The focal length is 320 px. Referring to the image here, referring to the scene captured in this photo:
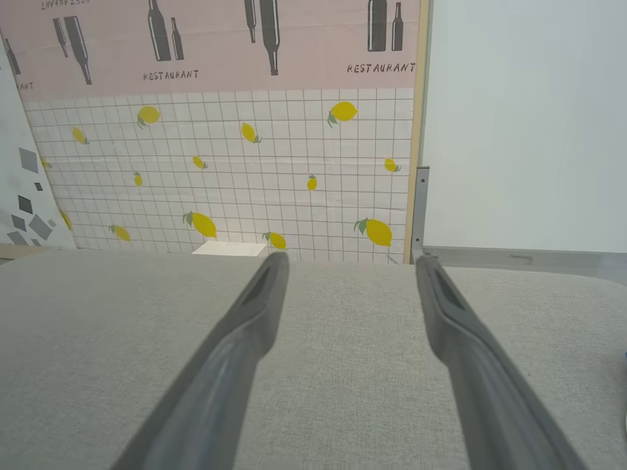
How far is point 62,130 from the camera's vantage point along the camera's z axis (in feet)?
3.615

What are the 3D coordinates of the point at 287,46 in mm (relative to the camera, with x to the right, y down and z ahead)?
(-65, -493, 840)

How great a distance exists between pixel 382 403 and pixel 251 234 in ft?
2.910

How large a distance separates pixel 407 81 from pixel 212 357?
882 millimetres

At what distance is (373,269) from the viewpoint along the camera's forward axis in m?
0.476

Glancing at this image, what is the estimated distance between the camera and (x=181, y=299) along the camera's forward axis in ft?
1.401

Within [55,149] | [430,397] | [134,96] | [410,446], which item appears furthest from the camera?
[55,149]

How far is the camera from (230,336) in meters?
0.078

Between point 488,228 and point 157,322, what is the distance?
41.12 inches

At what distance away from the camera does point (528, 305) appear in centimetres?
37.2

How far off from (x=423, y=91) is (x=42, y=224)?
145.4cm

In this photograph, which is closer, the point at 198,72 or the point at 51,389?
the point at 51,389

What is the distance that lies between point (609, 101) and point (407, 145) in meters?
0.606

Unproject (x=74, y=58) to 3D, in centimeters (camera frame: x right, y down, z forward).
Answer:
(-71.0, -52.7, 98.7)

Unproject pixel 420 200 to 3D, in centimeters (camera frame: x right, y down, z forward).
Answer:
(36.5, -11.7, 106.2)

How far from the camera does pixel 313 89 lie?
86.7cm

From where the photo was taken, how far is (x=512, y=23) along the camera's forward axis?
81.9 cm

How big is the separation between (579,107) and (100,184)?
1.545m

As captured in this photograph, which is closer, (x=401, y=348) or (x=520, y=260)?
(x=401, y=348)

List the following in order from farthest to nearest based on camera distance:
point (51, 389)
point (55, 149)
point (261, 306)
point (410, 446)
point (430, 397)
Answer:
1. point (55, 149)
2. point (51, 389)
3. point (430, 397)
4. point (410, 446)
5. point (261, 306)

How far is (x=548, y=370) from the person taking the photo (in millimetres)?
278

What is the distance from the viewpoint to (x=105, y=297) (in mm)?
448
